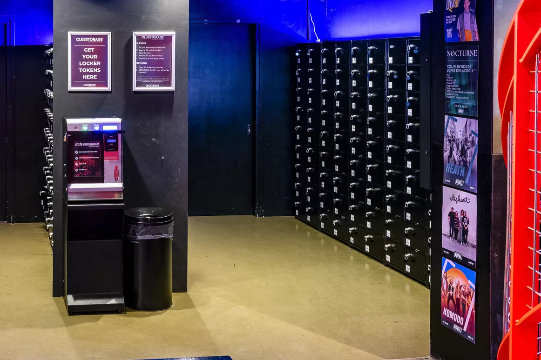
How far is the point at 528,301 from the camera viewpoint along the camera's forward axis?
239 centimetres

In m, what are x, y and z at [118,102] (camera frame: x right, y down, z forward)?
(-1.17, -0.60, 6.14)

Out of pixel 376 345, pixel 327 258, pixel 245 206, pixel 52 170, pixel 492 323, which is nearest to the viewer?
pixel 492 323

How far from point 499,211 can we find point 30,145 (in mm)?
6309

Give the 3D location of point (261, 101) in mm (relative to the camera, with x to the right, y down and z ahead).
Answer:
(-113, -957, 9895)

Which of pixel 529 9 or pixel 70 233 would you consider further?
pixel 70 233

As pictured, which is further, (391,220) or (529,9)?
(391,220)

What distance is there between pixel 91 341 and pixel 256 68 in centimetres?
529

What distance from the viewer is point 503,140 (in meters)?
3.02

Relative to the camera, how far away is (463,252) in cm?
466

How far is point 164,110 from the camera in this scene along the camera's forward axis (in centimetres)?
624

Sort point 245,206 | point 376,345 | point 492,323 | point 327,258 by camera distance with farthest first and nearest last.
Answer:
point 245,206 > point 327,258 > point 376,345 > point 492,323

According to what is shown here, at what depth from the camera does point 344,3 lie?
31.6 ft

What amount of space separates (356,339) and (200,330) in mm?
1044

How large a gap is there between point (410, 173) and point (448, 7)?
2.72 metres

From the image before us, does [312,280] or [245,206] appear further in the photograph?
[245,206]

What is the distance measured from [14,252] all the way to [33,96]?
2.23 meters

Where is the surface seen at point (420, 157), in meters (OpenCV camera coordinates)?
(0.99, -0.15, 5.50)

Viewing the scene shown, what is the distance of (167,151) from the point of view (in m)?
6.31

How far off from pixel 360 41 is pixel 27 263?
382 cm

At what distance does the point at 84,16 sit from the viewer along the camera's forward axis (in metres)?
6.00

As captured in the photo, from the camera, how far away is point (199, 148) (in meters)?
9.85
